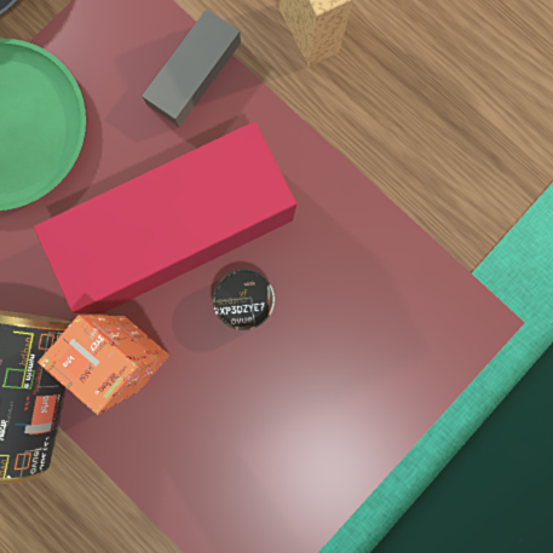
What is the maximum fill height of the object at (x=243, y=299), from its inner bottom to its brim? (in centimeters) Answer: 1.5 centimeters
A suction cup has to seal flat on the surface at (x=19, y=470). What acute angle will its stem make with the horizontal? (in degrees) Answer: 41 deg
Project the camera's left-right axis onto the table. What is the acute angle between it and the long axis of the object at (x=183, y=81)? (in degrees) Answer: 55 deg
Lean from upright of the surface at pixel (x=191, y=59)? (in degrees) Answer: 90 deg
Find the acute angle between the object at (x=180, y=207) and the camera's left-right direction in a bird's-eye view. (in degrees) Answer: 26 deg
